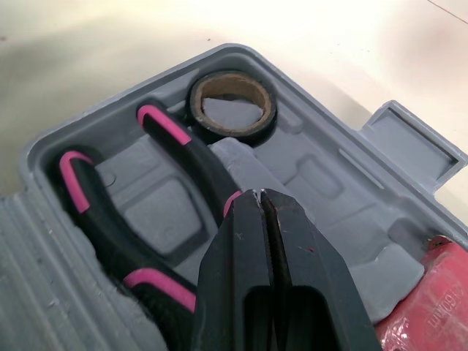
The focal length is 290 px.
**Find the true width of the tape roll seen at (227,83). (Unit: m) A rough figure will do. Number only.**
0.04

**How far is the tape roll seen at (227,83) from me, looking through this camera in m? A rough figure will do. Number only.**
0.14

